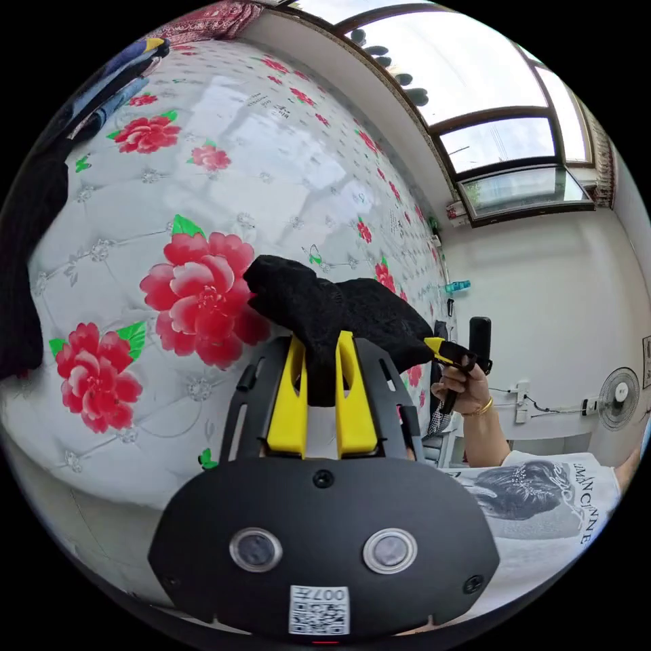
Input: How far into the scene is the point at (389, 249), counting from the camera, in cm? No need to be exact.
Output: 68 cm.
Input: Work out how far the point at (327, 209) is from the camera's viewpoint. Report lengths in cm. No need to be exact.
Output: 42 cm.
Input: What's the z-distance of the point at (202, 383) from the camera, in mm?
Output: 205 mm.
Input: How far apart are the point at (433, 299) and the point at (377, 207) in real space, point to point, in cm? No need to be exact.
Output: 71 cm.
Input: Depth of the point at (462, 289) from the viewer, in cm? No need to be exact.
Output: 146 cm.
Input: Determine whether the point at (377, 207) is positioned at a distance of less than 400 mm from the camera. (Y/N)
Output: N.
